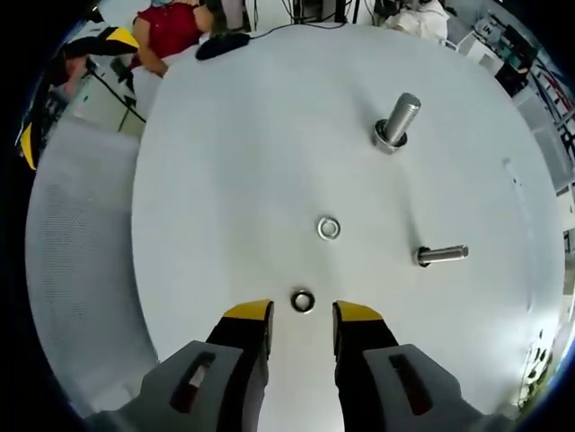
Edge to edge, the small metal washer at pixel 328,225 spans 0.7 inches.
